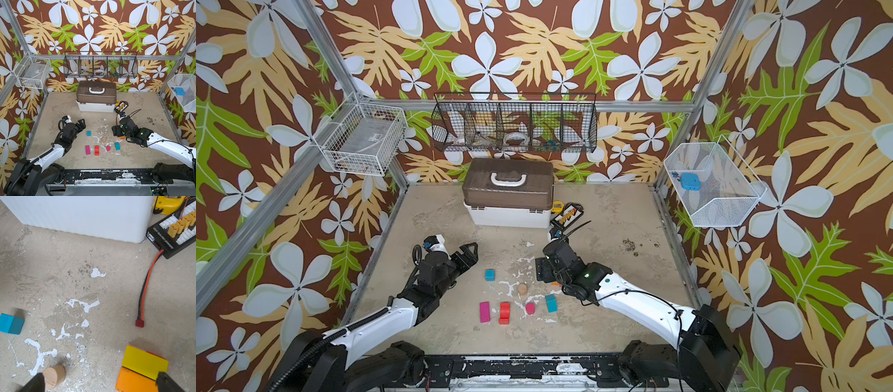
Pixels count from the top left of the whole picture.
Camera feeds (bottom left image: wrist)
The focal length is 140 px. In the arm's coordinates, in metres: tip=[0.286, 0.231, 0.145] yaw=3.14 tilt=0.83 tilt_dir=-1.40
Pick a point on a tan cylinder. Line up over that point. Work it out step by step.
Tan cylinder: pixel (54, 377)
Where the gripper would land: (114, 366)
Error right in the image ≈ -0.089 m
Error up in the image ≈ -0.011 m
Image right, in the arm's axes = (cos(yaw), sin(yaw)) = (cos(3.14), sin(3.14)) = (-1.000, 0.002)
Image up, in the arm's axes = (-sin(yaw), cos(yaw)) = (-0.002, -1.000)
Move = error right × image right + error up × image up = -0.089 × (-1.000, 0.002) + (-0.011) × (-0.002, -1.000) = (0.089, 0.011) m
Goal = tip + move = (0.286, 0.231) + (0.089, 0.011) = (0.375, 0.242) m
Distance to move = √(0.089² + 0.011²) = 0.090 m
Lined up before the move (within 0.02 m)? 0.090 ≥ 0.02, so no
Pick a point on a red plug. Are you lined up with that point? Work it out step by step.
Red plug: pixel (140, 323)
Where the gripper would land: (114, 366)
Error right in the image ≈ 0.046 m
Error up in the image ≈ 0.064 m
Image right, in the arm's axes = (cos(yaw), sin(yaw)) = (cos(3.14), sin(3.14)) = (-1.000, 0.002)
Image up, in the arm's axes = (-sin(yaw), cos(yaw)) = (-0.002, -1.000)
Move = error right × image right + error up × image up = 0.046 × (-1.000, 0.002) + 0.064 × (-0.002, -1.000) = (-0.046, -0.064) m
Goal = tip + move = (0.286, 0.231) + (-0.046, -0.064) = (0.240, 0.167) m
Distance to move = √((-0.046)² + (-0.064)²) = 0.079 m
Lined up (within 0.02 m)? 0.079 ≥ 0.02, so no
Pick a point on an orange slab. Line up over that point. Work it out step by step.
Orange slab: pixel (138, 387)
Where the gripper would land: (114, 366)
Error right in the image ≈ 0.033 m
Error up in the image ≈ -0.021 m
Image right, in the arm's axes = (cos(yaw), sin(yaw)) = (cos(3.14), sin(3.14)) = (-1.000, 0.002)
Image up, in the arm's axes = (-sin(yaw), cos(yaw)) = (-0.002, -1.000)
Move = error right × image right + error up × image up = 0.033 × (-1.000, 0.002) + (-0.021) × (-0.002, -1.000) = (-0.033, 0.021) m
Goal = tip + move = (0.286, 0.231) + (-0.033, 0.021) = (0.253, 0.252) m
Distance to move = √((-0.033)² + 0.021²) = 0.039 m
Lined up before the move (within 0.02 m)? 0.039 ≥ 0.02, so no
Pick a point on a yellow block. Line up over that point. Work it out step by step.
Yellow block: pixel (143, 362)
Where the gripper would land: (114, 366)
Error right in the image ≈ 0.044 m
Error up in the image ≈ 0.008 m
Image right, in the arm's axes = (cos(yaw), sin(yaw)) = (cos(3.14), sin(3.14)) = (-1.000, 0.002)
Image up, in the arm's axes = (-sin(yaw), cos(yaw)) = (-0.002, -1.000)
Move = error right × image right + error up × image up = 0.044 × (-1.000, 0.002) + 0.008 × (-0.002, -1.000) = (-0.044, -0.008) m
Goal = tip + move = (0.286, 0.231) + (-0.044, -0.008) = (0.242, 0.223) m
Distance to move = √((-0.044)² + (-0.008)²) = 0.045 m
Lined up before the move (within 0.02 m)? 0.045 ≥ 0.02, so no
